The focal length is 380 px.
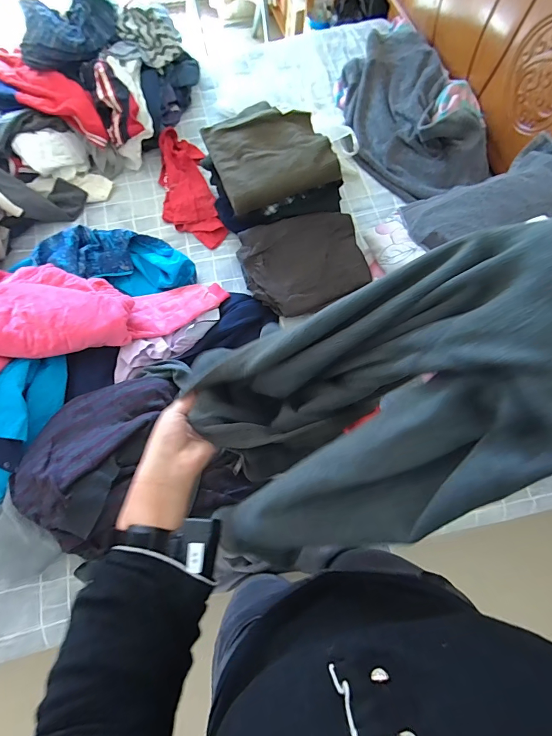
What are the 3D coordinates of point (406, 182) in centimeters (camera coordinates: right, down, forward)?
(39.5, -56.0, 113.7)

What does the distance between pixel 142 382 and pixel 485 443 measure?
2.157ft

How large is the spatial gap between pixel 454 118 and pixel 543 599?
114.9cm

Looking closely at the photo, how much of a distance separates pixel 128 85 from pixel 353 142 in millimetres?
635

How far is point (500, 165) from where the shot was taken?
1125 millimetres

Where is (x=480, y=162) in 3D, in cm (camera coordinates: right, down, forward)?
(60.1, -60.2, 110.3)

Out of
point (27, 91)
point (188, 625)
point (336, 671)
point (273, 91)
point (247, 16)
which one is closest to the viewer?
point (336, 671)

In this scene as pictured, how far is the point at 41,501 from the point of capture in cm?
65.4

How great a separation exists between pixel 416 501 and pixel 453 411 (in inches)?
3.32

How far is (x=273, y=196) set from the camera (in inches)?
36.45

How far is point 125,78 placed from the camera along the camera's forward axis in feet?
3.281

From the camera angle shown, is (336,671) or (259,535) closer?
(336,671)

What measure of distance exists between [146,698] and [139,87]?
130.0cm

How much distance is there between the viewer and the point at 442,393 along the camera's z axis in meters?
0.268

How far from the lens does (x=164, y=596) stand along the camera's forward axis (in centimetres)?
31.5

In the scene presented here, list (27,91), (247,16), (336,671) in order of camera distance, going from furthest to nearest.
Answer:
(247,16) > (27,91) > (336,671)

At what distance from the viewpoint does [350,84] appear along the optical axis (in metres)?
1.231

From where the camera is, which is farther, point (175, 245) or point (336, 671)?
point (175, 245)

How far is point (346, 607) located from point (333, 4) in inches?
80.39

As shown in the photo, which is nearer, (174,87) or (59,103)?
(59,103)

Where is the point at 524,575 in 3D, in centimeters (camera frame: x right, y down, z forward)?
(40.5, 33.9, 61.3)

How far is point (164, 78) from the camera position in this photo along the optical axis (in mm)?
1120

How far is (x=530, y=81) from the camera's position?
3.141 feet
